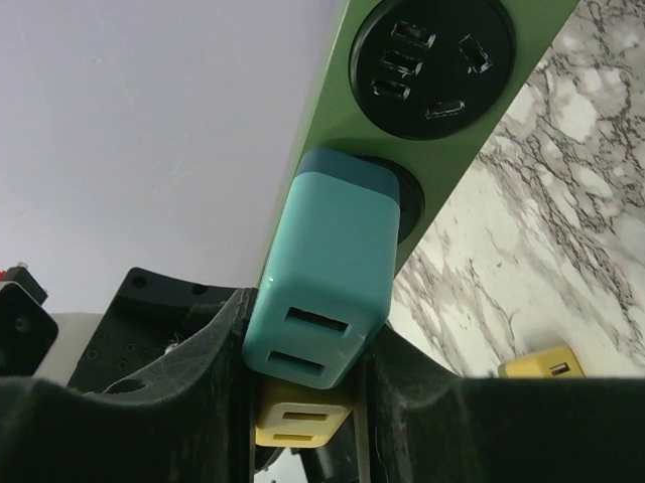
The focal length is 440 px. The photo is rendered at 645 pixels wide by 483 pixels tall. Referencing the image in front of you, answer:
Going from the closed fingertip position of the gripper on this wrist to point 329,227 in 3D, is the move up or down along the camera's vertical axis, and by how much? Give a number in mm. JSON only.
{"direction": "up", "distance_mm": 23}

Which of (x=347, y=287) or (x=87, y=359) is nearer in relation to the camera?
(x=347, y=287)

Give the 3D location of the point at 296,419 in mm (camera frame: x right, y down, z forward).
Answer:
(-7, 49, 120)

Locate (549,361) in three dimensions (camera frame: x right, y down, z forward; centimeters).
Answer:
(12.7, 6.8, 24.3)

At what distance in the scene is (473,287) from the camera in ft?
1.107

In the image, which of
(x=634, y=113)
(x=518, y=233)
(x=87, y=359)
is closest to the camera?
(x=634, y=113)

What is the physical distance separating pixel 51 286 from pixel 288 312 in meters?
0.594

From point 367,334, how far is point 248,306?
0.044 m

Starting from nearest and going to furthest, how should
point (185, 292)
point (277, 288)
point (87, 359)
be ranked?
1. point (277, 288)
2. point (87, 359)
3. point (185, 292)

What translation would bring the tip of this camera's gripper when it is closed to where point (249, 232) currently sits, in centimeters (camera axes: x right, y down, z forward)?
(-9.7, -3.2, 46.4)

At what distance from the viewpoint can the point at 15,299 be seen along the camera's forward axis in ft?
0.667

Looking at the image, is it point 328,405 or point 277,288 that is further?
point 328,405

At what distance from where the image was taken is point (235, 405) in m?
0.101

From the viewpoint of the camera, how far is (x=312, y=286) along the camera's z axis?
85 millimetres

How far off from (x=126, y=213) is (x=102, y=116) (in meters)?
0.127

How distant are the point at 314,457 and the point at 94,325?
33.3cm

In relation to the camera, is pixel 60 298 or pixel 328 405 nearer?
pixel 328 405

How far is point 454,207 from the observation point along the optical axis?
1.106 feet

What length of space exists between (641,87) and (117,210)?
0.523 metres

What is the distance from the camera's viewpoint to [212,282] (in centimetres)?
65.1

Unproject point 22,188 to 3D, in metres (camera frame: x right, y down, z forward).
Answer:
(-0.333, -0.059, 0.481)

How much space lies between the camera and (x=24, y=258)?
0.534 m

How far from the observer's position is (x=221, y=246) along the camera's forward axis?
0.614 metres

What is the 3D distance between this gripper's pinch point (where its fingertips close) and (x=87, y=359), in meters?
0.128

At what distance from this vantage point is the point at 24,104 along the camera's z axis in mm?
431

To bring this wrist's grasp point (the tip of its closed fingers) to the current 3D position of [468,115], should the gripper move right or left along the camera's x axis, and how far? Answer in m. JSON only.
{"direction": "right", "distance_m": 0.037}

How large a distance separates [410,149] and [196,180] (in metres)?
0.472
